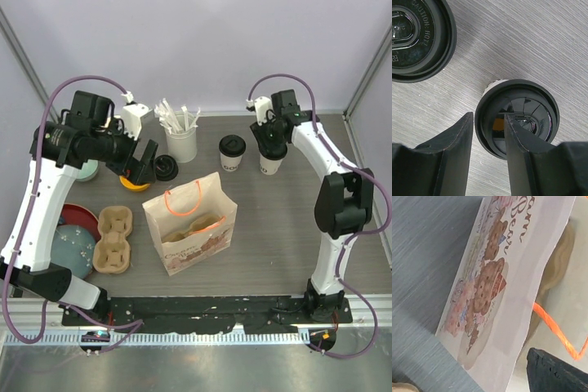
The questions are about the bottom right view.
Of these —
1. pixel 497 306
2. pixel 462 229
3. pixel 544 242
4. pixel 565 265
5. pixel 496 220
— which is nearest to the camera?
pixel 544 242

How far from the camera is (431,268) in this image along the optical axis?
0.45 m

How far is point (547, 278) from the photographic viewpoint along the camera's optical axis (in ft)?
1.40

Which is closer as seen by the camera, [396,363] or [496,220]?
[496,220]

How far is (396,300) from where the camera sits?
0.44 meters

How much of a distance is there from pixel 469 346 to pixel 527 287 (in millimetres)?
103

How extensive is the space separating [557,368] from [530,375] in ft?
0.11

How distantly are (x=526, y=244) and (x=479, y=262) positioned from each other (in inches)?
4.57

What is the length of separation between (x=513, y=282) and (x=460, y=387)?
0.28 metres

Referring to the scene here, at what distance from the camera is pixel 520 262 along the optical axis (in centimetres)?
25.1

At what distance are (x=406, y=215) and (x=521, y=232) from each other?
22.1 centimetres

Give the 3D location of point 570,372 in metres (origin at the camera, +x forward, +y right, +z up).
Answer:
(0.112, 0.027, -0.026)

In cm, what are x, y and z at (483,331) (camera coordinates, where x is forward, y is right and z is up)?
(27.5, -0.6, -3.3)

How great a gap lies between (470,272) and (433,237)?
0.10 metres

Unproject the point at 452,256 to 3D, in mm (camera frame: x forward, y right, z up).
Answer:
(457, -53, 53)

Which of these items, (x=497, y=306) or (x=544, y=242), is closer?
(x=544, y=242)

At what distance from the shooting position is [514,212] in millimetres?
308

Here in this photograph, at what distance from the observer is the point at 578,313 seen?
386 mm

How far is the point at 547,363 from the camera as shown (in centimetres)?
12.4

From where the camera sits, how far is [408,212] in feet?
1.43

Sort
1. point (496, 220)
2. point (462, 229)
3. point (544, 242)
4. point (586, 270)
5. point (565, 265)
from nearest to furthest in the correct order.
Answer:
point (544, 242) < point (496, 220) < point (586, 270) < point (565, 265) < point (462, 229)

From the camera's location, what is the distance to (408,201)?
43.4 centimetres

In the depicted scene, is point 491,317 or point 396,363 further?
point 396,363
